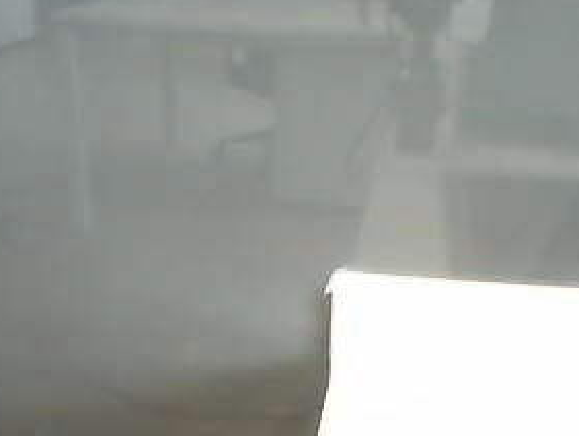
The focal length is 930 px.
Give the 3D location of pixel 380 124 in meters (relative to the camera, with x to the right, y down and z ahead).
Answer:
(0.060, -0.061, 0.612)

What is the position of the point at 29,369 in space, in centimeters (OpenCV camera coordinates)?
(-18.6, 10.9, 68.6)

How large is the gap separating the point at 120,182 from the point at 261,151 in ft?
0.321

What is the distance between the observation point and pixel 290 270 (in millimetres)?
643

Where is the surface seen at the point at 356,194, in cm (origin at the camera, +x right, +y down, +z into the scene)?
(4.5, -1.6, 62.7)

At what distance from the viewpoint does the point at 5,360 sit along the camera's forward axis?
27.06 inches

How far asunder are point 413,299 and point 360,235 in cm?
5.8

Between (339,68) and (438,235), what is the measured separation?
12.9 cm

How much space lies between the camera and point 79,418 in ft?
2.273

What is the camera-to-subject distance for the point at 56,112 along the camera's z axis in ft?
2.076

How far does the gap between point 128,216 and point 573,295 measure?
310 millimetres

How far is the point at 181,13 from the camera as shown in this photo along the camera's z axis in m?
0.608

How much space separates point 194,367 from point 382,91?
23.7cm

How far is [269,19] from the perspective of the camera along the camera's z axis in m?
0.603

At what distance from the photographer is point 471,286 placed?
2.081 feet

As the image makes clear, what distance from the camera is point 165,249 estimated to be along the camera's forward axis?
65.0 cm

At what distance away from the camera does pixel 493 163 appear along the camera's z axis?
0.610 metres

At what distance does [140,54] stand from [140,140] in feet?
0.182
